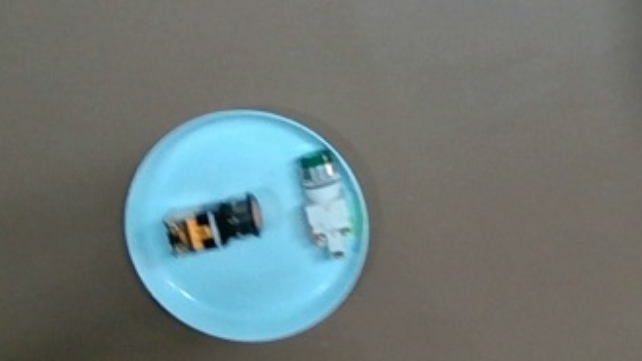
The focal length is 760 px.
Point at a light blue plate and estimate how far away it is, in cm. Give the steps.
Position in the image: (268, 287)
Opposite edges: (125, 226), (367, 226)
Span in pixels = 367 - 125 = 242 px
Physical span ≈ 18.7 cm
Depth = focal length × physical span / span in pixels = 760 × 18.7 / 242 = 58.7 cm
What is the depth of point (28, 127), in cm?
58.1
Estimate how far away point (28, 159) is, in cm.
58.6
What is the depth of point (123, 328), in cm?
61.4
